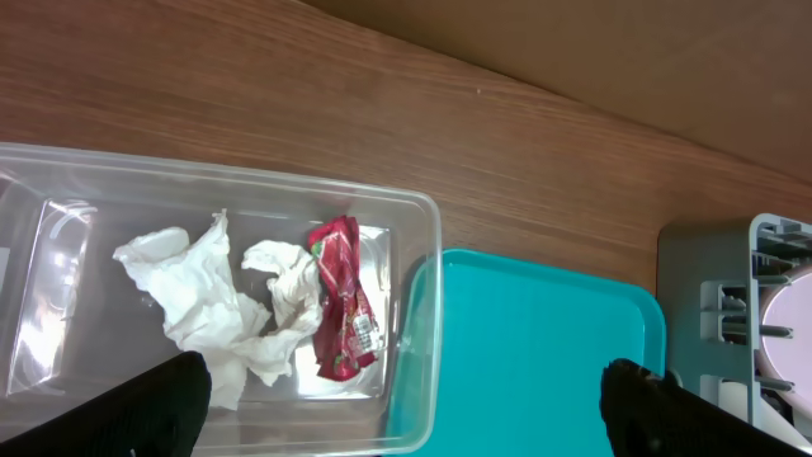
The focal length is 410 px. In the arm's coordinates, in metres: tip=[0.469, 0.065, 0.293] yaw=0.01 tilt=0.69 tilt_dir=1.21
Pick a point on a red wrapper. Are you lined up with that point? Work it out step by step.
Red wrapper: pixel (345, 338)
Spot straight below the gripper: (317, 322)
Offset right in the image ≈ 0.024 m
Offset up in the image ≈ -0.013 m
Image right, in the arm's axes = (cos(yaw), sin(yaw)) = (cos(0.01), sin(0.01)) = (1.000, 0.010)
Image up, in the arm's axes = (-sin(yaw), cos(yaw)) = (-0.010, 1.000)
Move = offset right * image right + offset up * image up = 0.024 * (1.000, 0.010) + (-0.013) * (-0.010, 1.000) = (0.024, -0.013) m
Goal = tip + move = (0.469, 0.065) + (0.024, -0.013) = (0.493, 0.052) m
Distance to move = sqrt(0.024^2 + (-0.013)^2) = 0.027 m
Lined up (within 0.02 m)? 0.027 >= 0.02, so no
